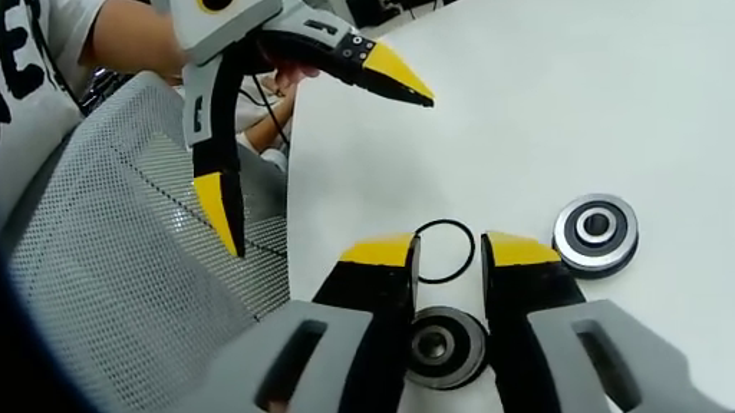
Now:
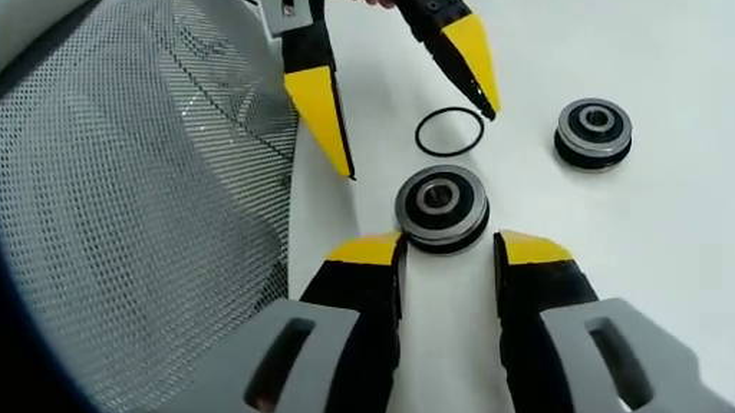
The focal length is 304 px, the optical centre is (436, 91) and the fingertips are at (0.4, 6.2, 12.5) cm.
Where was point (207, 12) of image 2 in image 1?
[168, 130]
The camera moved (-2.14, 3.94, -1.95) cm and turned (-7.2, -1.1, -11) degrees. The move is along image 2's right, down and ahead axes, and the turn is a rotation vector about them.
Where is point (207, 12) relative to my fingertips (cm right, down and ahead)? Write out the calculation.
Match in image 1: (168, 130)
Lens distortion: too large to triangulate
Estimated depth ≈ 19.9 cm
Right of the camera ≈ -19.5 cm
Down from the camera ≈ -6.7 cm
From the fingertips = (right, down, depth) − fingertips = (-19.5, -6.7, 19.9) − (0.4, 6.2, 12.5) = (-19.9, -12.9, 7.4) cm
Between the fingers? no
